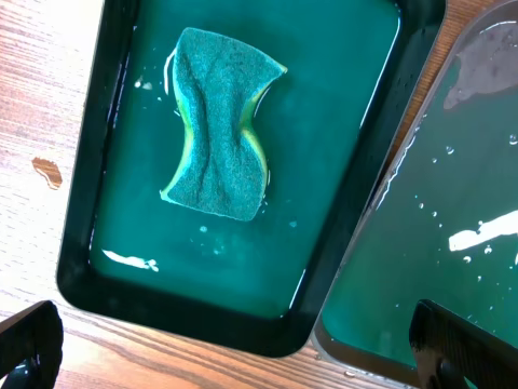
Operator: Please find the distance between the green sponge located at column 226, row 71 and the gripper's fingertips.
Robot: 0.158 meters
